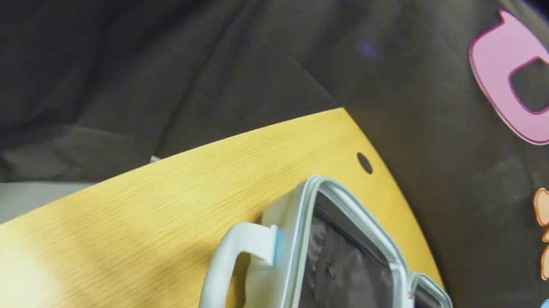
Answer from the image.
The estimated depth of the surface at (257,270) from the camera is 16.5 cm.
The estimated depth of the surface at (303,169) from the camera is 37.2 cm.
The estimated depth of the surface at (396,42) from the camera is 55.9 cm.
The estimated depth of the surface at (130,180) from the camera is 18.6 cm.
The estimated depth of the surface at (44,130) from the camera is 51.2 cm.
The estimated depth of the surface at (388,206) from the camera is 53.9 cm.
